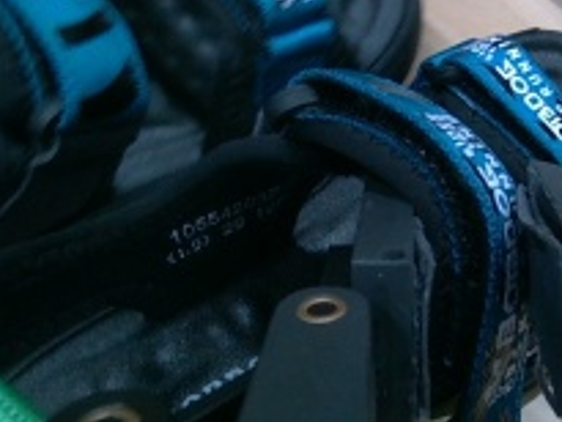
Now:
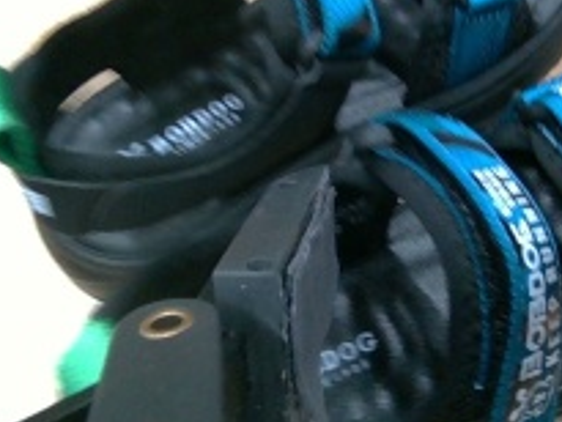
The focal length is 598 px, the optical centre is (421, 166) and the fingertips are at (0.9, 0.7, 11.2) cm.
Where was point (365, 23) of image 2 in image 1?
[126, 82]
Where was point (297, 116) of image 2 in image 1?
[32, 201]
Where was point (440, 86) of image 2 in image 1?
[243, 134]
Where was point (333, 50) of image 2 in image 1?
[74, 123]
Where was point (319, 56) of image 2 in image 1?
[57, 130]
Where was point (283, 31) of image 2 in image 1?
[3, 97]
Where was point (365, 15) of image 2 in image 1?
[126, 73]
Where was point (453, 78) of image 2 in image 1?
[261, 124]
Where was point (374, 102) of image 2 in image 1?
[167, 152]
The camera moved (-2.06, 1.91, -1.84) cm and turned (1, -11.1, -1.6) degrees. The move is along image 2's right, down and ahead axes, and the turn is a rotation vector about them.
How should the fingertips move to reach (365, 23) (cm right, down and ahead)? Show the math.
In image 1: (126, 82)
Lens distortion: small
Corrected for the turn = (126, 82) rotated by (-1, 11.1, 1.6) degrees = (262, 92)
Parallax in x = 262 − 365 = -103 px
Pixels from centre = 262 − 421 = -159 px
Depth = (focal length × move right − pixels from centre × move ahead) ÷ parallax = (598 × (-2.06) − (-159) × (-1.84)) ÷ (-103) = (-1231.88 − 292.56) ÷ (-103) = -1524.44 ÷ (-103) = 14.8 cm
Right of the camera = (x − centre x) × depth ÷ focal length = (365 − 421) × 14.8 ÷ 598 = -1.4 cm
Down from the camera = (y − centre y) × depth ÷ focal length = (23 − 166) × 14.8 ÷ 598 = -3.5 cm
Offset = (right, down, depth) − fingertips = (-1.4, -3.5, 14.8) − (0.9, 0.7, 11.2) = (-2.3, -4.2, 3.6) cm
Would closing now pinch that exact spot? no
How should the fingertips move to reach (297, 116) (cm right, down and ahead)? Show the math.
In image 1: (32, 201)
Lens distortion: small
Corrected for the turn = (32, 201) rotated by (-1, 11.1, 1.6) degrees = (179, 199)
Parallax in x = 179 − 297 = -118 px
Pixels from centre = 179 − 421 = -242 px
Depth = (focal length × move right − pixels from centre × move ahead) ÷ parallax = (598 × (-2.06) − (-242) × (-1.84)) ÷ (-118) = (-1231.88 − 445.28) ÷ (-118) = -1677.16 ÷ (-118) = 14.2 cm
Right of the camera = (x − centre x) × depth ÷ focal length = (297 − 421) × 14.2 ÷ 598 = -2.9 cm
Down from the camera = (y − centre y) × depth ÷ focal length = (116 − 166) × 14.2 ÷ 598 = -1.2 cm
Offset = (right, down, depth) − fingertips = (-2.9, -1.2, 14.2) − (0.9, 0.7, 11.2) = (-3.8, -1.9, 3.0) cm
Would closing now pinch that exact spot? no
